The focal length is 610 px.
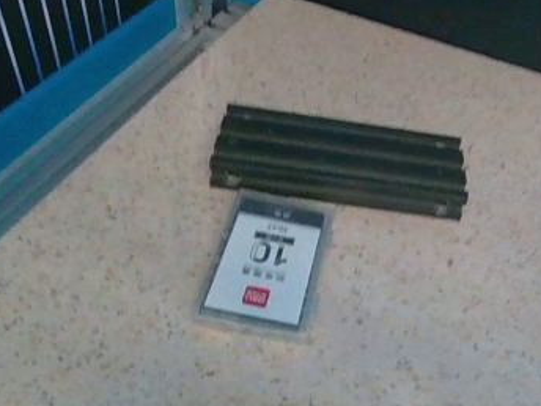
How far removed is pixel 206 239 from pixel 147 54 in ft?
0.75

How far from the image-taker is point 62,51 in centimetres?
46.3

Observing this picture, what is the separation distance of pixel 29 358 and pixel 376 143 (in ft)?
0.73

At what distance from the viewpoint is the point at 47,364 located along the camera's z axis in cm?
27.9

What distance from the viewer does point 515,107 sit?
1.493 ft

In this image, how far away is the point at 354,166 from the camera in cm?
36.4

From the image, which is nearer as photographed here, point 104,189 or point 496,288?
point 496,288

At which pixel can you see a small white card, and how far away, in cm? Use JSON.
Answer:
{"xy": [266, 266], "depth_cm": 31.2}

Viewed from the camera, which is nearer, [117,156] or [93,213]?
[93,213]

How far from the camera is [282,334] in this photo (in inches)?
11.59

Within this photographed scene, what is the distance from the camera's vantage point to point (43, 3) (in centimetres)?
43.2

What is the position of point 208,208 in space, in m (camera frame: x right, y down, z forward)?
(-0.034, 0.004, 0.357)

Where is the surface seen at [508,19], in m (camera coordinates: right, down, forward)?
(0.192, -0.148, 0.487)

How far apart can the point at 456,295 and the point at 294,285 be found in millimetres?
89

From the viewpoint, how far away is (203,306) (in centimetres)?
29.6

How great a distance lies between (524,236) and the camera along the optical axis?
1.158 ft

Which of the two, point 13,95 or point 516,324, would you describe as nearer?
point 516,324

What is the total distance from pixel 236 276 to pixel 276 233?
3.6 cm

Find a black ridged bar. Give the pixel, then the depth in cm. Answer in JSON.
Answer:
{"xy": [338, 162], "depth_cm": 36.5}
